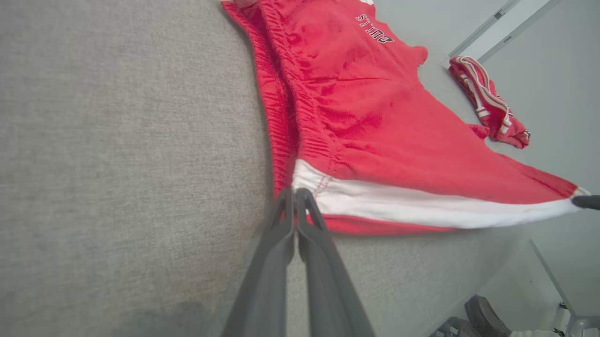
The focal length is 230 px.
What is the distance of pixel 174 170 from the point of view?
114mm

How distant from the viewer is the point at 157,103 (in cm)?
12.2

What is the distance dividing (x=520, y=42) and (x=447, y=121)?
42.74 inches

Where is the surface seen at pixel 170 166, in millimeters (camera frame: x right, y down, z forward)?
(-65, -6, 113)

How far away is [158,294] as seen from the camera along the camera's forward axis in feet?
0.310

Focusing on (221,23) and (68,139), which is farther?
(221,23)

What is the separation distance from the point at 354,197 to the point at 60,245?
142 mm

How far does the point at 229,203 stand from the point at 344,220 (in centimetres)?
7.1

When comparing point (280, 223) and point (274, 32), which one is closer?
point (280, 223)

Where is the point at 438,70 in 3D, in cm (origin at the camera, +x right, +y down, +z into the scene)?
(24.3, -19.0, 39.2)

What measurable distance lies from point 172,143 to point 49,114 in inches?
2.04

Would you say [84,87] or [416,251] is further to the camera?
[416,251]

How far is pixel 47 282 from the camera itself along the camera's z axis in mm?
78

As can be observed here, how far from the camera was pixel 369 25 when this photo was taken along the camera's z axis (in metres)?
0.297

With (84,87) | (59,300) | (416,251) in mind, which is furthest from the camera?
(416,251)

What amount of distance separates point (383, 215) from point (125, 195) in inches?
5.80

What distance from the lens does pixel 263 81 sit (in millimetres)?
161

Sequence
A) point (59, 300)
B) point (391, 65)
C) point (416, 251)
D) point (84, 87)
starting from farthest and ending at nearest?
point (391, 65) > point (416, 251) > point (84, 87) > point (59, 300)

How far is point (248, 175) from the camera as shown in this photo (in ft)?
0.439

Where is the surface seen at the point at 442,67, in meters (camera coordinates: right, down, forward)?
(0.266, -0.208, 0.415)

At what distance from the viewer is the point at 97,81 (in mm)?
112

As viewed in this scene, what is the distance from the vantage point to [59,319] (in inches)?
3.01

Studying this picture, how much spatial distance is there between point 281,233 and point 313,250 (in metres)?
0.013
